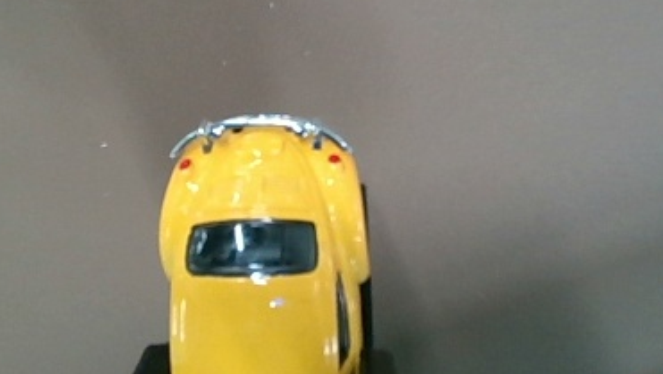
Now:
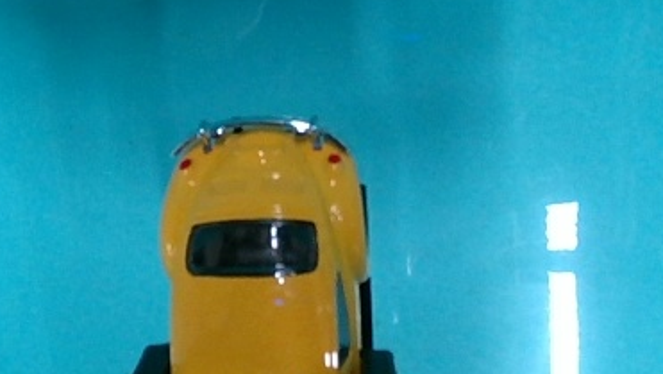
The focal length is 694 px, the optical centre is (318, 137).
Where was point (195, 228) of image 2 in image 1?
moved
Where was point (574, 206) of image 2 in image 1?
out of view
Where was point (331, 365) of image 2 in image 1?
moved
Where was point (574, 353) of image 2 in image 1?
out of view
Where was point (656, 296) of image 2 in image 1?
out of view
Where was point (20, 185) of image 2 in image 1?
out of view
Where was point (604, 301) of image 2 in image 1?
out of view
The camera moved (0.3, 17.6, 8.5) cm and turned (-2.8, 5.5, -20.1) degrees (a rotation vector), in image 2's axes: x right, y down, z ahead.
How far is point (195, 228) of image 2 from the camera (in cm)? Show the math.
Match in image 1: it moved, so can't triangulate
Depth ≈ 14.2 cm
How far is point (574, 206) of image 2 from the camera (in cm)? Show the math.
Match in image 1: out of view, so can't triangulate
Depth ≈ 18.6 cm
